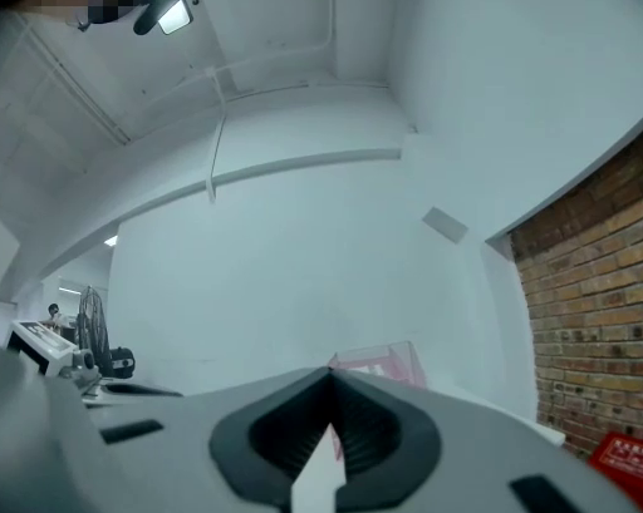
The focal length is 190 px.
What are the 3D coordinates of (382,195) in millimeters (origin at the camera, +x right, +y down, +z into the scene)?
(329, -345, 998)

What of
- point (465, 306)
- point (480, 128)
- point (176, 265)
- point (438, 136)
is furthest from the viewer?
point (176, 265)

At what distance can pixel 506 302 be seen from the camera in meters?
0.59

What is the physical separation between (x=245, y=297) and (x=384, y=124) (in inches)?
53.33

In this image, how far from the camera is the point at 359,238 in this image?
0.92 meters

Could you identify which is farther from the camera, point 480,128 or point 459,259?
point 459,259

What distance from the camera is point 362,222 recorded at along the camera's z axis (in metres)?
0.95

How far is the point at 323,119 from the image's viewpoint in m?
1.16

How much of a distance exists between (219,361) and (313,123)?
1.50 m

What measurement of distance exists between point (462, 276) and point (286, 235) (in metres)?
0.92

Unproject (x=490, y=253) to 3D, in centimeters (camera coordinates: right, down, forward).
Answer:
(77.0, -3.1, 68.1)

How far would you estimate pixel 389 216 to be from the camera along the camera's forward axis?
95.0 cm

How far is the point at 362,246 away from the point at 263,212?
56.5cm

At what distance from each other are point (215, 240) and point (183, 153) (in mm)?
870

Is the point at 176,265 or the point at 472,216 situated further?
the point at 176,265

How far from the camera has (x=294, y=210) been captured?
101.3cm

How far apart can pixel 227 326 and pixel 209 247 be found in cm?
44.8

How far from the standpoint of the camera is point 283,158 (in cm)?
107.1

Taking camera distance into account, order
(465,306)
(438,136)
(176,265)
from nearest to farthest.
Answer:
(465,306) < (438,136) < (176,265)

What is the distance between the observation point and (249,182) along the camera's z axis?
3.648 feet

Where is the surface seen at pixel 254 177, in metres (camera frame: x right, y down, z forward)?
(-0.414, -0.489, 1.121)

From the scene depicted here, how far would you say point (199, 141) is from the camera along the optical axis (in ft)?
4.09

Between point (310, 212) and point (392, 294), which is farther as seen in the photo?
point (310, 212)
